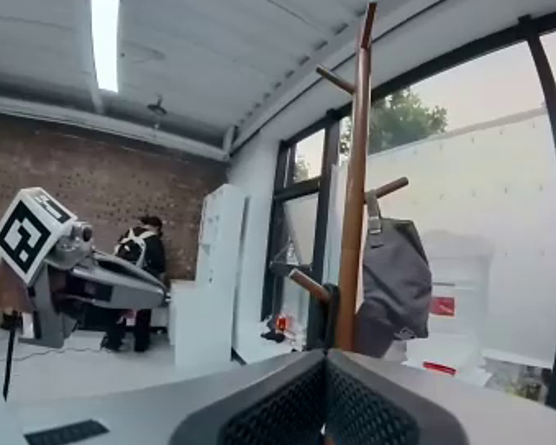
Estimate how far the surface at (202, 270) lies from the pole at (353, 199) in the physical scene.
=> around 2.95 m
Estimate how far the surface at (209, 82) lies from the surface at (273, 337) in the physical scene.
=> around 2.66 m
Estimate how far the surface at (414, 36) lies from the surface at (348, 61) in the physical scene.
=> around 0.54 m
